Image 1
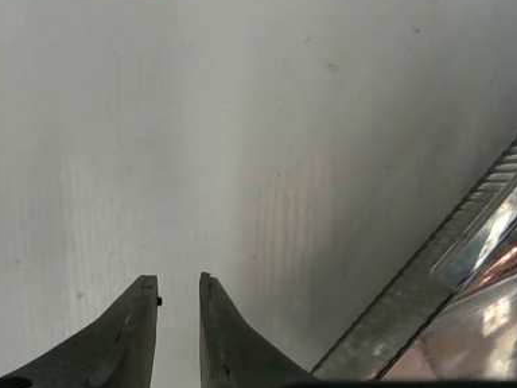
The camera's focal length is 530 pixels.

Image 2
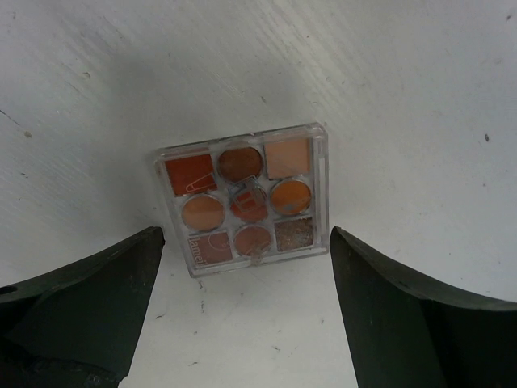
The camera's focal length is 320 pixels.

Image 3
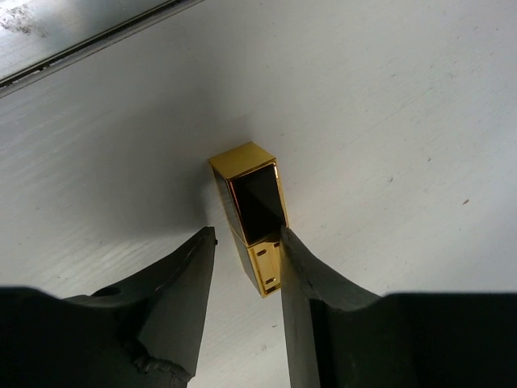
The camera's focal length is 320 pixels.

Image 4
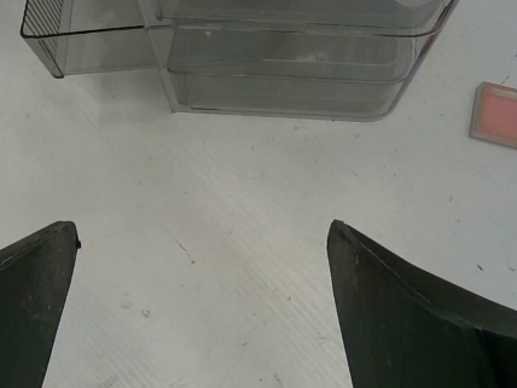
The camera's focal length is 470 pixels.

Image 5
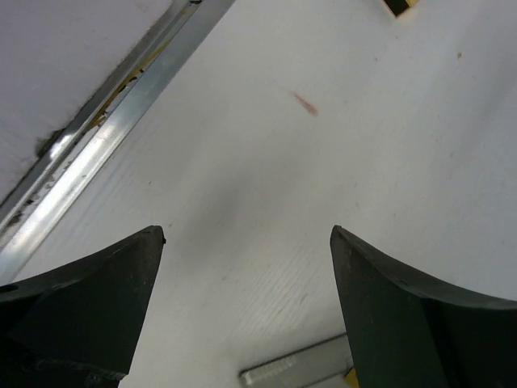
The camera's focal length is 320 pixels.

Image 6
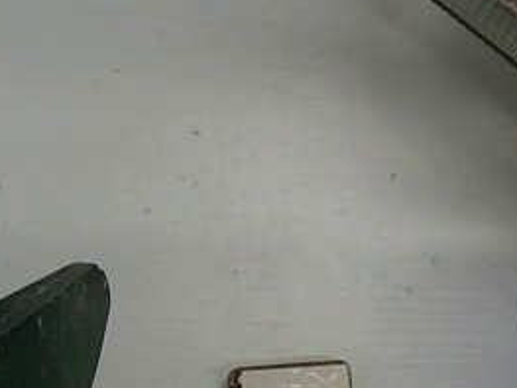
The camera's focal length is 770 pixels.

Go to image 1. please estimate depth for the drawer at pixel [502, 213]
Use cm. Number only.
18.3

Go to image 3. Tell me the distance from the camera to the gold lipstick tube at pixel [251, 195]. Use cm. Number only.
13.1

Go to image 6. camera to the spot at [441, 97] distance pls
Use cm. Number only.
38.2

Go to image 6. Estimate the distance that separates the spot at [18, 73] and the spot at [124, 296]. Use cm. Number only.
11.4

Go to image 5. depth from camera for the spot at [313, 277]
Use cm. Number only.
29.8

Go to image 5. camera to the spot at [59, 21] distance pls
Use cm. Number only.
23.2

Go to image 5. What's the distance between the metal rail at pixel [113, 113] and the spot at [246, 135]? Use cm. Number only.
10.9

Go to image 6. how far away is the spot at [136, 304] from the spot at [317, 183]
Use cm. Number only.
9.8

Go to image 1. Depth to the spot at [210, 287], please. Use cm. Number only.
13.0

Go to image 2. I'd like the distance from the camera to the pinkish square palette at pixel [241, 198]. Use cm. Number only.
14.6

